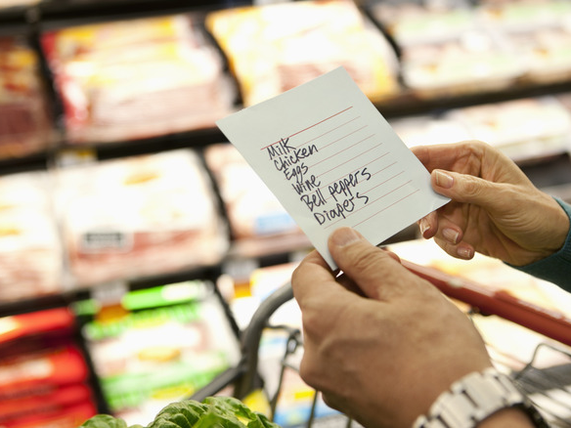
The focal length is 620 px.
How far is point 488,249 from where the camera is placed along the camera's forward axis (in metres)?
1.19

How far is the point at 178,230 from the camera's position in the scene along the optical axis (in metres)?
2.08

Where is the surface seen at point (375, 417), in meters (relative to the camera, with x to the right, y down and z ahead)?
(0.10, 0.23, 0.70)

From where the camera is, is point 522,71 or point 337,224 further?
point 522,71

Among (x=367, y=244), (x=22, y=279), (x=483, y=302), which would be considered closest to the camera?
(x=367, y=244)

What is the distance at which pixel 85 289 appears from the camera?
202 cm

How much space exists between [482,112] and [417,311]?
1952mm

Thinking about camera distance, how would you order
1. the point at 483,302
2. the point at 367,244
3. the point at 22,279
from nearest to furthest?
the point at 367,244
the point at 483,302
the point at 22,279

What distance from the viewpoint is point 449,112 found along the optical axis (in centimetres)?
247

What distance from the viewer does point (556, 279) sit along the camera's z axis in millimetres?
1190

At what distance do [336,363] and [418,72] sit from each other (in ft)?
5.59

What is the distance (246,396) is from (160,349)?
1134 mm

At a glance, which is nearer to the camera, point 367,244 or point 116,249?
point 367,244

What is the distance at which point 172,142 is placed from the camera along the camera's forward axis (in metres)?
2.06

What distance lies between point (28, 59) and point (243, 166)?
0.85 metres

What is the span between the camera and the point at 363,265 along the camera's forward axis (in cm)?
78

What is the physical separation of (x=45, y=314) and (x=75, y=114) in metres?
0.67

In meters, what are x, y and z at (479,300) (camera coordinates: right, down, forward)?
(0.33, 0.15, 1.04)

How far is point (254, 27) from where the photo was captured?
2.29m

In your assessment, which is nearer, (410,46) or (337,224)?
(337,224)

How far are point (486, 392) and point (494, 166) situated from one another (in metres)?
0.55

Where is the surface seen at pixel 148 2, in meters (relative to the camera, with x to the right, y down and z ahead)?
(-0.45, -0.70, 2.05)

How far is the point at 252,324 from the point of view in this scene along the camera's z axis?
41.0 inches
